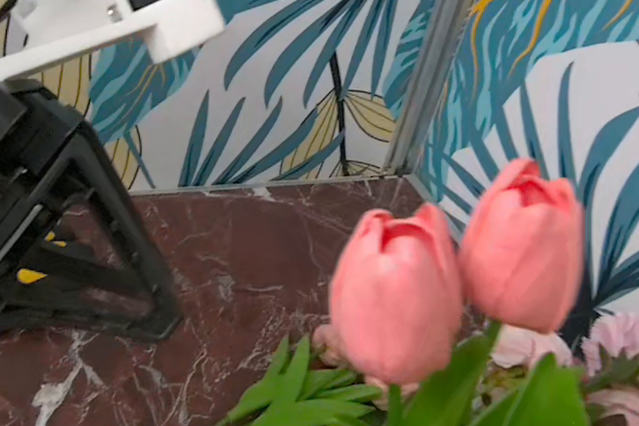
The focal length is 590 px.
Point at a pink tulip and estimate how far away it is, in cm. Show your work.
Pixel: (521, 250)
Edges: (505, 323), (543, 179)
Size in the image = sqrt((543 - 505)**2 + (323 - 179)**2) = 149 px
Real size ~ 4.1 cm
Depth = focal length * real size / size in the image = 590 * 4.1 / 149 = 16.2 cm
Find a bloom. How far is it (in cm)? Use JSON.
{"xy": [620, 334], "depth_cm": 43.2}
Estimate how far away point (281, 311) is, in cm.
56.9
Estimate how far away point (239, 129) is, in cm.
75.0
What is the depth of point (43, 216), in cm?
20.8
